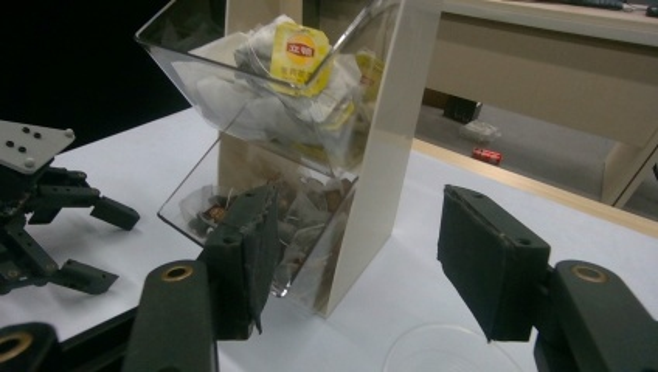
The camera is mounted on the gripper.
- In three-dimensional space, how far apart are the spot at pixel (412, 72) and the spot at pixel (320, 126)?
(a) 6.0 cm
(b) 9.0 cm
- (b)
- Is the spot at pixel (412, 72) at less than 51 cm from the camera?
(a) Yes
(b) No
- (a)
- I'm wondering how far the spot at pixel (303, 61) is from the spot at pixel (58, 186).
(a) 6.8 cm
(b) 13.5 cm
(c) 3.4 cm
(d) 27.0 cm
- (d)
